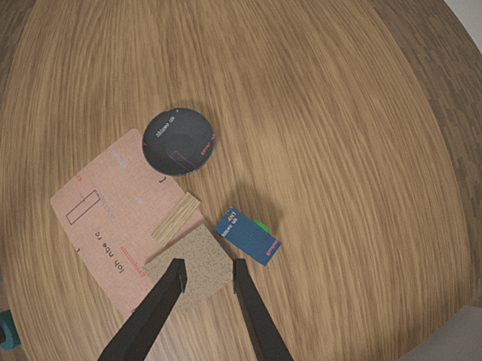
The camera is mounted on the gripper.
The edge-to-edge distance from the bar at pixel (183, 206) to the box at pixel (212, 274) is 6mm.
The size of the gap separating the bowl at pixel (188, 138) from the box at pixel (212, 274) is 83mm.
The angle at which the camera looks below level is 76°.
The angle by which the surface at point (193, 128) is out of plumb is 56°.
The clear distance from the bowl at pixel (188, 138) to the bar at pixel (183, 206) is 32mm.
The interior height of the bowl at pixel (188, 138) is 34mm.
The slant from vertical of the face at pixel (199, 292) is 90°.
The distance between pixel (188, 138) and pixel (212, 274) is 245mm.
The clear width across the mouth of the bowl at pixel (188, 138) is 121mm.
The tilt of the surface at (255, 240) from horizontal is 0°.
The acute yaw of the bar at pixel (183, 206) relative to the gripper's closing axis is 50°.
